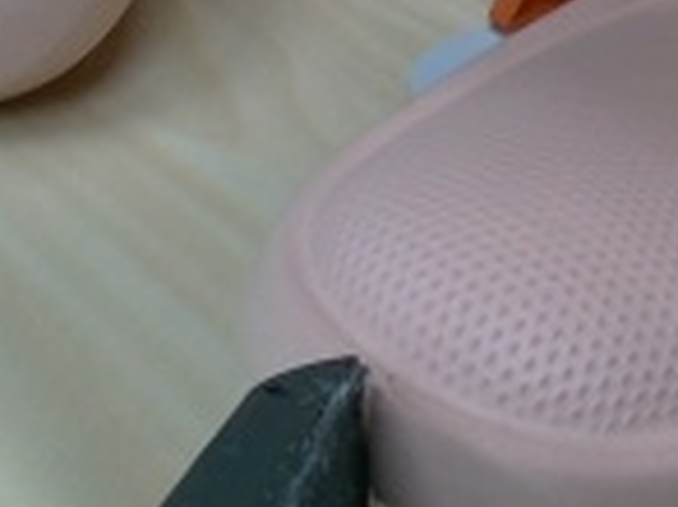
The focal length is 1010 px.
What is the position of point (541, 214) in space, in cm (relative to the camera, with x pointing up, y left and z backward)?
(0.4, -2.3, -11.2)

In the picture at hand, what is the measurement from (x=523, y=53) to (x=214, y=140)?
84 millimetres

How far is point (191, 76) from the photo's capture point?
236 mm

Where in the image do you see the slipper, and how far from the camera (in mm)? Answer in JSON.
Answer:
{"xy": [671, 255], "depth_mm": 103}

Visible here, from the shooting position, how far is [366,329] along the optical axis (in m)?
0.11

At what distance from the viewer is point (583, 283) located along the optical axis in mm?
102

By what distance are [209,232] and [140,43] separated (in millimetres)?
73

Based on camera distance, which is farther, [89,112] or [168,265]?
[89,112]

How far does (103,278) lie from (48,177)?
0.112 feet

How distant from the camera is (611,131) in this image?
12.5 centimetres

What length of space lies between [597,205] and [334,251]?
0.03 meters

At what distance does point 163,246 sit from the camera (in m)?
0.19

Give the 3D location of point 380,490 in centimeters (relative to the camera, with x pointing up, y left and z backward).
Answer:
(-2.4, -0.4, -10.0)

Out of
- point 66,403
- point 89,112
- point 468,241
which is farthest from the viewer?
point 89,112

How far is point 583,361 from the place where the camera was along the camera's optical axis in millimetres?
96

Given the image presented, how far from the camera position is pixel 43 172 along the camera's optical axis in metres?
0.21

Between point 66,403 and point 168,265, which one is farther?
point 168,265

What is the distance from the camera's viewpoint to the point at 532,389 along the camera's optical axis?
0.316 ft
